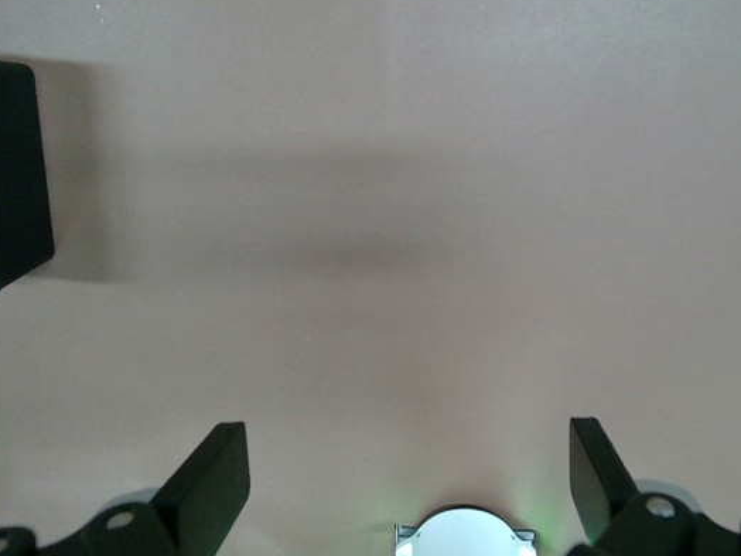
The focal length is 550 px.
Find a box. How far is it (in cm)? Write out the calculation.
Location: (16, 171)
Edge pixels: (22, 64), (22, 276)
Size in pixels = 276 - 64 = 212 px
Real size ≈ 22.2 cm
Distance from the camera = focal length × real size / size in pixels = 550 × 22.2 / 212 = 57.6 cm
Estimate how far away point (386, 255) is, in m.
0.628
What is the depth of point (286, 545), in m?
0.755
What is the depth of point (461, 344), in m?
0.656
